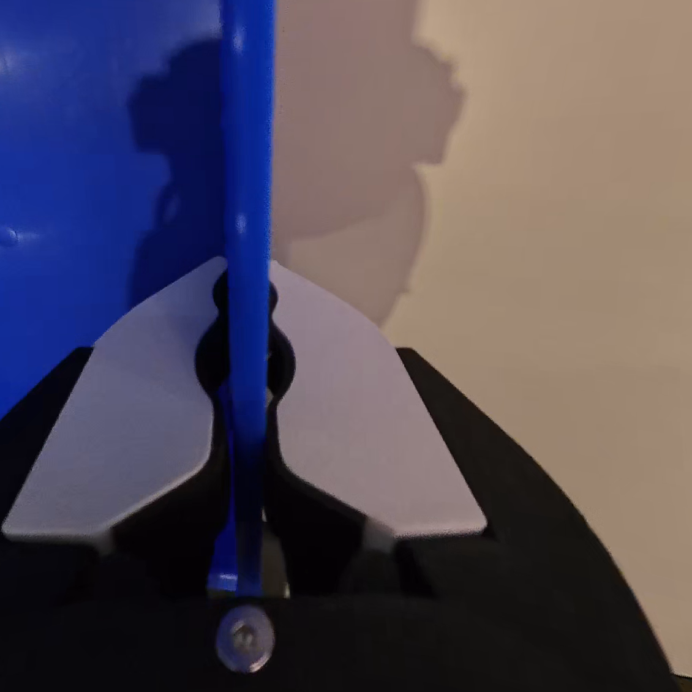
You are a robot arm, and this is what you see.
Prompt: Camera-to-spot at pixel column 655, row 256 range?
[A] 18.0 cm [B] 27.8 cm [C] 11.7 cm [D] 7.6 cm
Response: [A] 18.0 cm

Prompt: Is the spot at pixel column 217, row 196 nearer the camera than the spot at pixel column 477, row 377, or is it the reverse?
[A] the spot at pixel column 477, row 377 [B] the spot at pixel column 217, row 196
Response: [B] the spot at pixel column 217, row 196

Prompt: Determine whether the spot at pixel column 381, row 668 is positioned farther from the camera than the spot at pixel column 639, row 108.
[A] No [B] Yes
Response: [A] No

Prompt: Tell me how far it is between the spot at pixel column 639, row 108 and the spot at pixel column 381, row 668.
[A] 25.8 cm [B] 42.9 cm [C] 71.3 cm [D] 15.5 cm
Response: [D] 15.5 cm

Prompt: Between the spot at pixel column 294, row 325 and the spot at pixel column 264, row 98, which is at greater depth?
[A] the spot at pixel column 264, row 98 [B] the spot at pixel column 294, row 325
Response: [B] the spot at pixel column 294, row 325

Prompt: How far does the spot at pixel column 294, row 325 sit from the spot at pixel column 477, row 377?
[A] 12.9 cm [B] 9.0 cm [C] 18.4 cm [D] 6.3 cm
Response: [A] 12.9 cm

